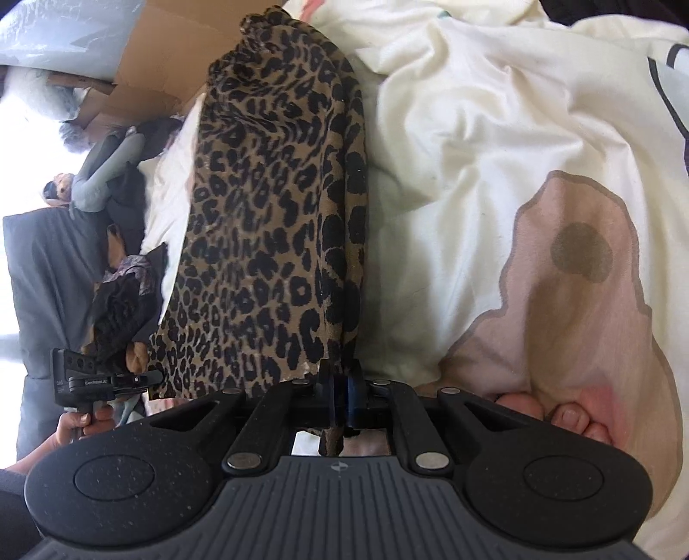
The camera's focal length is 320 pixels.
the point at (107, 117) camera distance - 66cm
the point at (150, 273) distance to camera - 58cm
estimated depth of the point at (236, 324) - 26cm
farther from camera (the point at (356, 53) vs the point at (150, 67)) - The point at (150, 67)
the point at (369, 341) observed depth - 17cm
